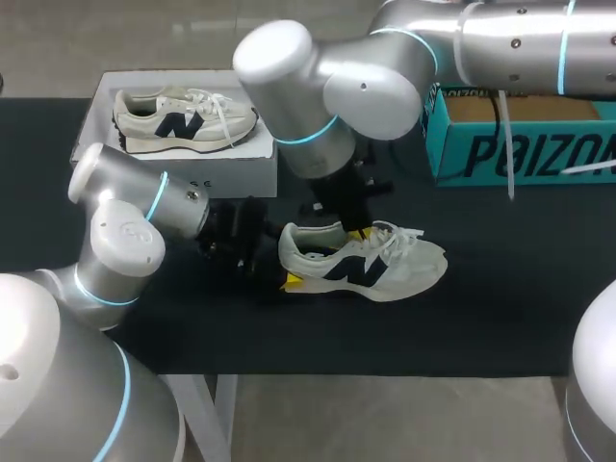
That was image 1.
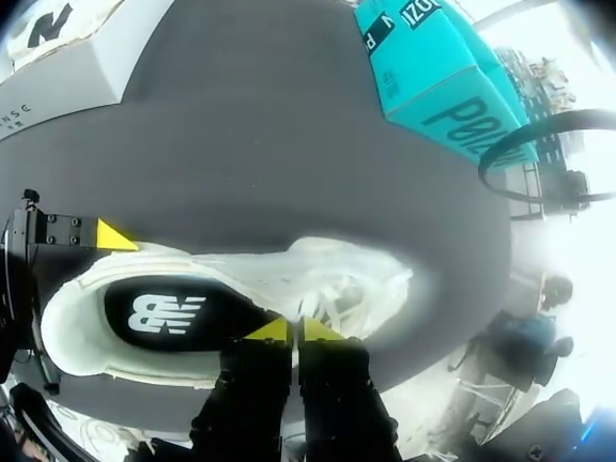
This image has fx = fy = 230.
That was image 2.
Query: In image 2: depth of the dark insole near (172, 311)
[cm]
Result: 13.3 cm
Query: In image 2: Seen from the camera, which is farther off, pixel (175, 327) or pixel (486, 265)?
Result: Pixel (486, 265)
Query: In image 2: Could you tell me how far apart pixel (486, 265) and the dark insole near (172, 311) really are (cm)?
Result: 57.5 cm
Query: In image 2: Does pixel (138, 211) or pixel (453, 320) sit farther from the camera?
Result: Pixel (453, 320)
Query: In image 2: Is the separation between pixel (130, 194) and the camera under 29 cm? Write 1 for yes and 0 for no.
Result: 1
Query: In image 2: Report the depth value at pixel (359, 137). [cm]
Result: 25.2 cm
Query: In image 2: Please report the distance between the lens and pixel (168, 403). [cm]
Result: 15.1 cm
